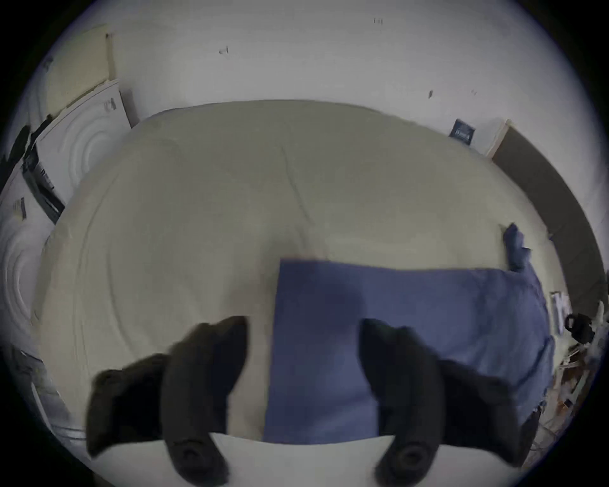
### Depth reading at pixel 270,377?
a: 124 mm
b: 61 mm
a

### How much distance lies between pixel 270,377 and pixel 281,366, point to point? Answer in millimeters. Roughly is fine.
14 mm.

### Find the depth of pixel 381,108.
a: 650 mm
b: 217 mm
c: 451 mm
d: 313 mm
a

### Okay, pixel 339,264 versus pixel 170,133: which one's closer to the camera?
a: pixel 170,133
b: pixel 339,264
b

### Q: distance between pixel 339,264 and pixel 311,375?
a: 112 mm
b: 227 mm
a

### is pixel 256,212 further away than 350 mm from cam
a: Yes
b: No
b

